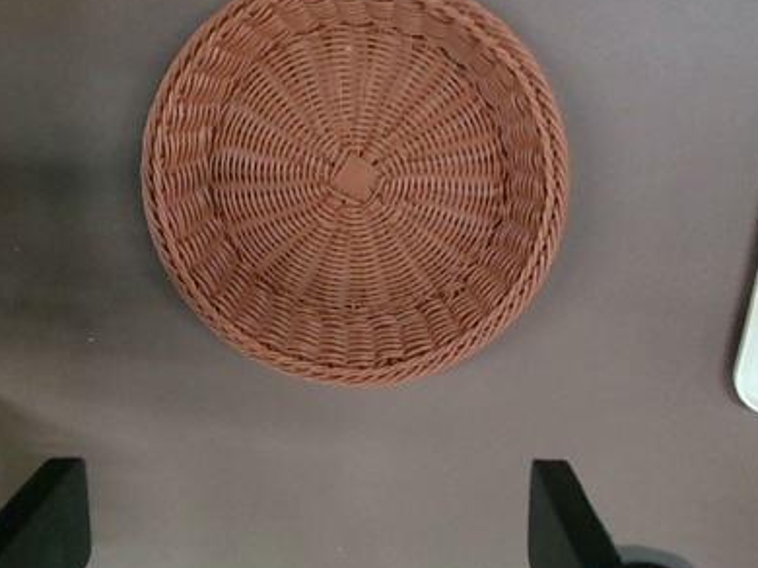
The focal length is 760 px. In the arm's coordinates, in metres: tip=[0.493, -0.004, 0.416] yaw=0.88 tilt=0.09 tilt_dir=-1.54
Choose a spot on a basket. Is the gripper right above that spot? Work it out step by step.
Basket: at (356, 172)
Going straight down, the gripper lands at: (389, 176)
Gap right in the picture ≈ -0.025 m
Gap up in the picture ≈ 0.003 m
Picture right, in the arm's axes = (cos(yaw), sin(yaw)) = (cos(0.88), sin(0.88)) = (0.637, 0.771)
Picture up, in the arm's axes = (-sin(yaw), cos(yaw)) = (-0.771, 0.637)
Move = gap right × picture right + gap up × picture up = -0.025 × (0.637, 0.771) + 0.003 × (-0.771, 0.637) = (-0.018, -0.017) m
Target = tip + move = (0.493, -0.004) + (-0.018, -0.017) = (0.475, -0.021) m
Distance to move = √((-0.018)² + (-0.017)²) = 0.025 m
Lined up (within 0.02 m)? 0.025 ≥ 0.02, so no
